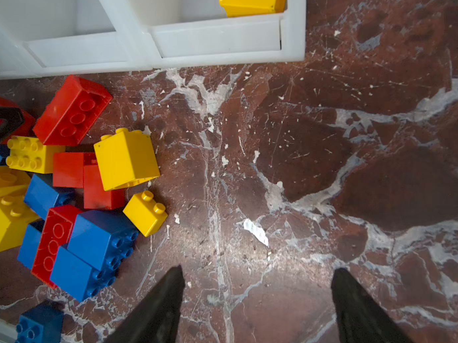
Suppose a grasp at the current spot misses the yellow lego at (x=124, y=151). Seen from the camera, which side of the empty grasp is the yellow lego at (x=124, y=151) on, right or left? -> Left.
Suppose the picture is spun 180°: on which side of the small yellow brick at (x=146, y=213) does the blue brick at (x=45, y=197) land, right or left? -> Right.
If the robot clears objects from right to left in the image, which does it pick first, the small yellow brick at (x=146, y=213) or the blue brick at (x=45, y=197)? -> The small yellow brick.
